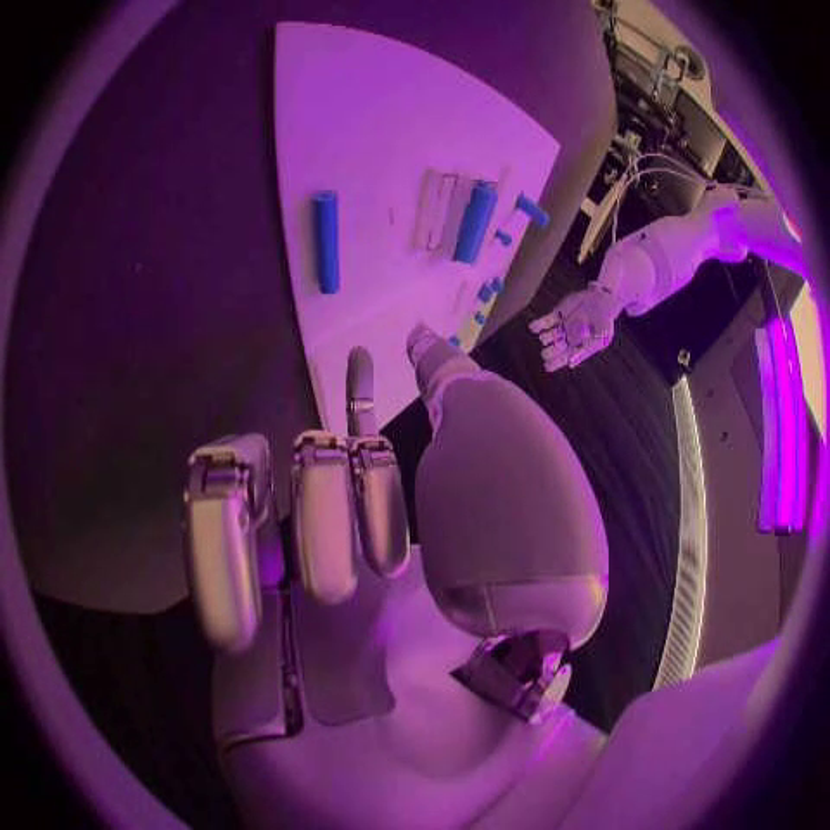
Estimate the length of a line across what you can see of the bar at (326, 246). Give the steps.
Physical size ≈ 5.1 cm
Edges: (324, 191), (328, 293)
Size in the image = √((328 − 324)² + (293 − 191)²) = 102 px
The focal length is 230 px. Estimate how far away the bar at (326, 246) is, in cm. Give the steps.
Depth = focal length × physical size ÷ size in the image = 230 × 5.1 ÷ 102 = 11.5 cm
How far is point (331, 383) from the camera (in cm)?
22.3
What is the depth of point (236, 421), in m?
0.160
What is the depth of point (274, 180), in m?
0.081
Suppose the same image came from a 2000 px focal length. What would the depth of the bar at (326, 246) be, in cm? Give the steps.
Depth = focal length × physical size ÷ size in the image = 2000 × 5.1 ÷ 102 = 100.0 cm
